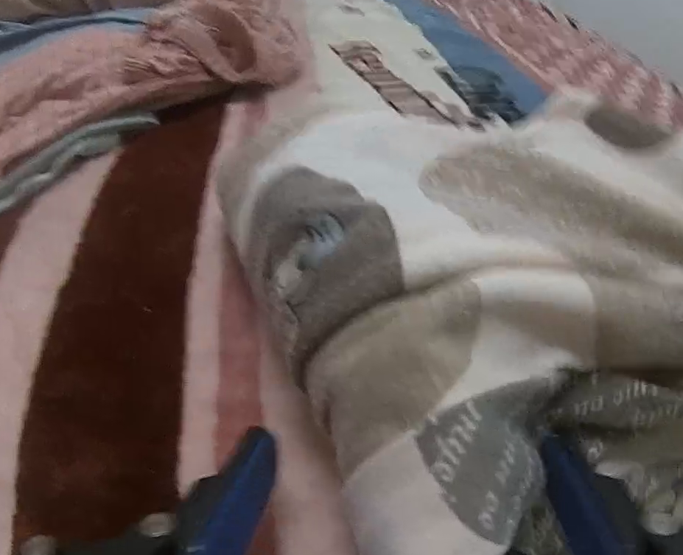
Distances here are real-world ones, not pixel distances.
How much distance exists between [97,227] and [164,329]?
3.76 inches

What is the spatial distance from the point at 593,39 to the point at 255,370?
787 mm

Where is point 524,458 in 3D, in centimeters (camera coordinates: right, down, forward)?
(4.2, 4.2, 9.3)

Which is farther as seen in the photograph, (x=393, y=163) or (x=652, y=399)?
(x=393, y=163)

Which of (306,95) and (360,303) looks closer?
(360,303)

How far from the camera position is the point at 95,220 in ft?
0.759

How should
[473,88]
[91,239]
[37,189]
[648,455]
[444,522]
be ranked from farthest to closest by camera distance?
[473,88], [37,189], [91,239], [648,455], [444,522]

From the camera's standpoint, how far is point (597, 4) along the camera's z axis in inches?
76.28

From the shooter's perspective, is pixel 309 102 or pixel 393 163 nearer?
pixel 393 163

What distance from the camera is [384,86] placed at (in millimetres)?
369

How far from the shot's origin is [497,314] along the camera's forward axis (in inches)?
4.04

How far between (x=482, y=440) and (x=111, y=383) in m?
0.141

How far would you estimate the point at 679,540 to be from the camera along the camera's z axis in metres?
0.055

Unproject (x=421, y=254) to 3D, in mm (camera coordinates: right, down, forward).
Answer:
(20, -6, 112)

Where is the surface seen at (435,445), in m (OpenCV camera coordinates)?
(0.020, 0.036, 0.091)

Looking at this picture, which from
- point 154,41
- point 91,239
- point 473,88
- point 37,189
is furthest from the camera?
point 473,88

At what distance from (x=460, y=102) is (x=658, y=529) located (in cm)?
35.2

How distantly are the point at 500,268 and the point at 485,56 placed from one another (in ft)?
1.467

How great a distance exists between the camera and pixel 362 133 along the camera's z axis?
6.56 inches

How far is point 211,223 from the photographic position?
22.4cm

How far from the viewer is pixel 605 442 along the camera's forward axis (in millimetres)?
110

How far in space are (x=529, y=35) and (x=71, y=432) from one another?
689 millimetres

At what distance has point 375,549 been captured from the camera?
0.089 m
